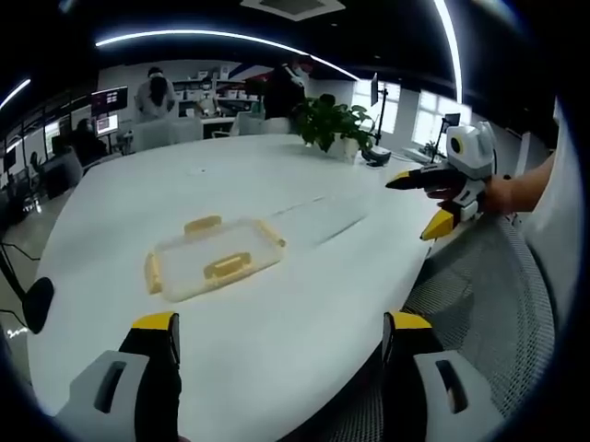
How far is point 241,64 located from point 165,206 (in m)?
5.054

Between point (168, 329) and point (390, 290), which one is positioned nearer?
point (168, 329)

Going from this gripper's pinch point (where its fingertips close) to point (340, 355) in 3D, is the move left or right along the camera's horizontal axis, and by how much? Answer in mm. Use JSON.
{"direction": "right", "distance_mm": 52}

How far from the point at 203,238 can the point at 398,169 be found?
3.333 ft

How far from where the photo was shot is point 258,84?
10.759ft

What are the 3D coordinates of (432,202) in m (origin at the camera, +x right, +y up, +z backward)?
(0.533, 0.081, -0.589)

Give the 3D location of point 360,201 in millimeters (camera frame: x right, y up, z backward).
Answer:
(180, 58, -479)

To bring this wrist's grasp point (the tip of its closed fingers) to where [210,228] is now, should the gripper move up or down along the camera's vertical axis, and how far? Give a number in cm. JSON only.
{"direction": "up", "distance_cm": 4.2}

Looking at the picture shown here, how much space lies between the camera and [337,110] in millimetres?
730

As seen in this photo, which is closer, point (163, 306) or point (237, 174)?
point (163, 306)

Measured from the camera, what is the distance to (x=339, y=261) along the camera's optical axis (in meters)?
0.278

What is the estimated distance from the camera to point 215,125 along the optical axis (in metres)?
2.830

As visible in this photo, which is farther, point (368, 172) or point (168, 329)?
point (368, 172)

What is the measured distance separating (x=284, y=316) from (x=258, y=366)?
0.065m

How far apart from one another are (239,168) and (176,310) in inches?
18.98

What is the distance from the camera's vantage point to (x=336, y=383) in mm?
131

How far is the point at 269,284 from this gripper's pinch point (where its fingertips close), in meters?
0.111

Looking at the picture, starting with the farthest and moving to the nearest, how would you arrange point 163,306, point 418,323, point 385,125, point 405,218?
1. point 385,125
2. point 405,218
3. point 163,306
4. point 418,323

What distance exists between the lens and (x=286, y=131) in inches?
56.32

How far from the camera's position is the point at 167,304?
17.7 centimetres

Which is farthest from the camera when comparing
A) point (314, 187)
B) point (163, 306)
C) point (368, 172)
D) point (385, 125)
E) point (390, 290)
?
point (385, 125)

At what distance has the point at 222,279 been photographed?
0.711ft

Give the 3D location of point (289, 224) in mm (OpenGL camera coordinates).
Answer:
(-1, -1, -348)

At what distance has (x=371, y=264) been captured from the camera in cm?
27.9

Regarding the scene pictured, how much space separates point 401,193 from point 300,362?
0.617 metres

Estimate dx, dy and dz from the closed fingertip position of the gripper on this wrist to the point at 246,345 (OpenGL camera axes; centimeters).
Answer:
(-4.0, -6.7, -3.4)

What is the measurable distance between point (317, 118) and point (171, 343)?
85.3cm
